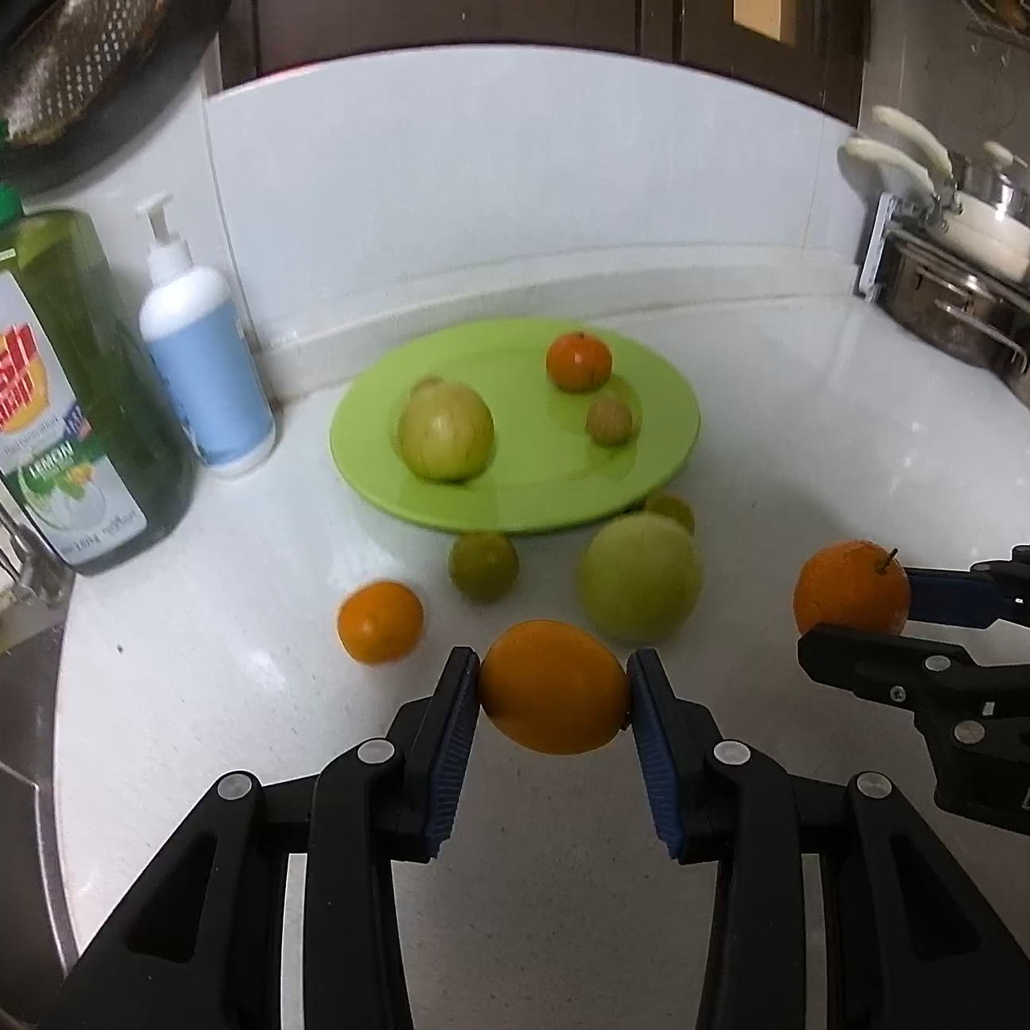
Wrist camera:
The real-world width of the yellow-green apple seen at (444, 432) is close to 1.9 in.
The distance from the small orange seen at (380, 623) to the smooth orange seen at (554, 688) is 3.7 in.
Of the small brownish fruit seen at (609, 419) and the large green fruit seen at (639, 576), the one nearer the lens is the large green fruit.
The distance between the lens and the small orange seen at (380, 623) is 6.7 in.
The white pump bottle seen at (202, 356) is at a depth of 7.9 in.
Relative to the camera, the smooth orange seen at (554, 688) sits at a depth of 4.1 in.
